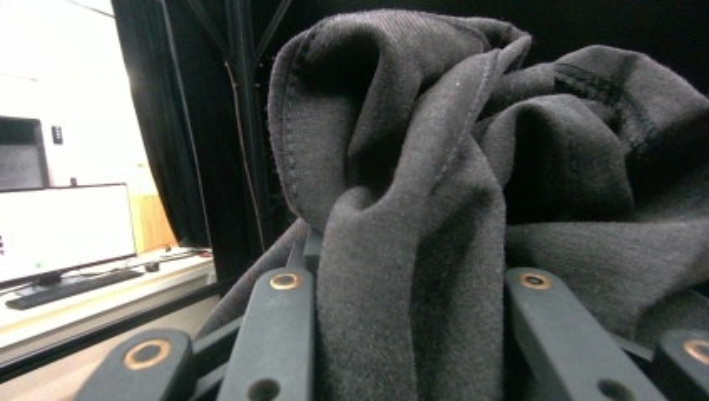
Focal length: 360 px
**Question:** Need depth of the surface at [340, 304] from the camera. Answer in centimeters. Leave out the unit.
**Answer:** 6.7

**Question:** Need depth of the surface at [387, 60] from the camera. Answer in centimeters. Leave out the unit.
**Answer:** 8.0

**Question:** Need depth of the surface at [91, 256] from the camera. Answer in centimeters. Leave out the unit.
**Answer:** 151.4

